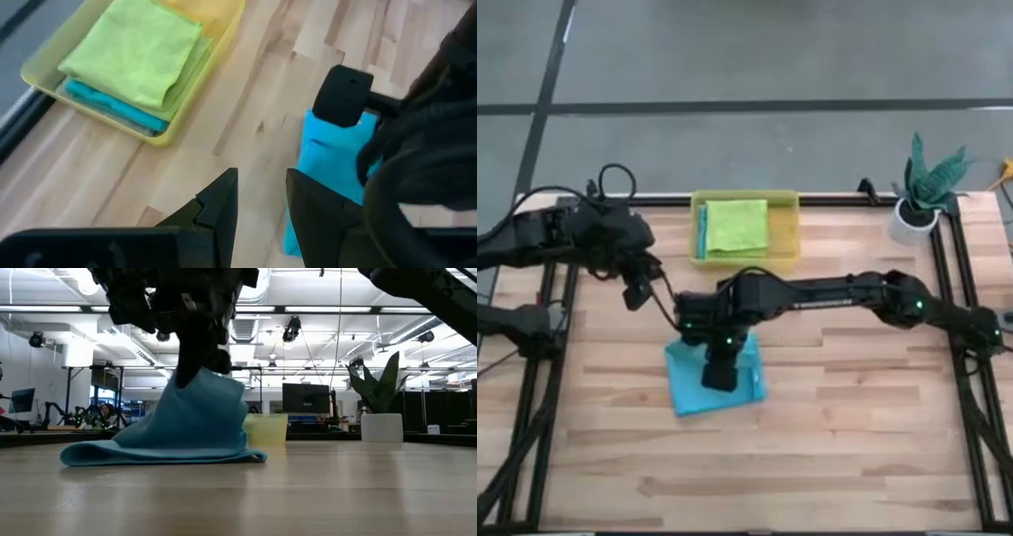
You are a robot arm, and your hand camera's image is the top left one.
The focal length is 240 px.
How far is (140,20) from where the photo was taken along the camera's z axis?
1.063 ft

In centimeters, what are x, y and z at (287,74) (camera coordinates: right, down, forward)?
(7.8, -10.2, 39.6)

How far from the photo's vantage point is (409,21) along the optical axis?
467mm

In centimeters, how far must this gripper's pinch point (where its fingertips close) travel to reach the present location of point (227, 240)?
3.8

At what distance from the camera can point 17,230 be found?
0.284 meters

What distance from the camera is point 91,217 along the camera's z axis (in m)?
0.295

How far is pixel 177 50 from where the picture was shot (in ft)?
1.052

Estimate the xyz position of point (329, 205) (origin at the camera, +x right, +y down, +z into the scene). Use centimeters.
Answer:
(2.6, 2.0, 7.0)

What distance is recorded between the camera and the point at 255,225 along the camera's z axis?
0.314m

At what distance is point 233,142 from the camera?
1.139 ft

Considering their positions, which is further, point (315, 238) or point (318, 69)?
point (318, 69)

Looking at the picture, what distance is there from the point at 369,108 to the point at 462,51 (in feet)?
0.242

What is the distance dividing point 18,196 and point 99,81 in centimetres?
17.3

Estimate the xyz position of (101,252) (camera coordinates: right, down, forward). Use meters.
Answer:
(-0.021, 0.017, 0.036)

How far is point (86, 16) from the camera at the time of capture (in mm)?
317

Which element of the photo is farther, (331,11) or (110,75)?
(331,11)

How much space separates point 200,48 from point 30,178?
27.4 centimetres

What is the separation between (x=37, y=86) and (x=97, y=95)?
62 mm

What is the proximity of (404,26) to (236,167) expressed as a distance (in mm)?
429

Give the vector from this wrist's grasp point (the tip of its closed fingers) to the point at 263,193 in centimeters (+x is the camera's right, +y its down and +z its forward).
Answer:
(2.1, 5.9, 21.8)

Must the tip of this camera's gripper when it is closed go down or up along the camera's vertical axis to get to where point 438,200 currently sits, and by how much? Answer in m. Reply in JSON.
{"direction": "down", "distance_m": 0.022}

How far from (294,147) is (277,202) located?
0.273 feet

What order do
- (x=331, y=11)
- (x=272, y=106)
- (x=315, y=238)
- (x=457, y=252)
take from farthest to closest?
(x=331, y=11) → (x=272, y=106) → (x=315, y=238) → (x=457, y=252)

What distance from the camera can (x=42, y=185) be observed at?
0.300m

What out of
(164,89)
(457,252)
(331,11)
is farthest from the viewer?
(331,11)

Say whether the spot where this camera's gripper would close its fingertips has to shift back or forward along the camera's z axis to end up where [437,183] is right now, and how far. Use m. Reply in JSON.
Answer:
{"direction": "forward", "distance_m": 0.033}

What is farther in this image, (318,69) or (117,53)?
(318,69)
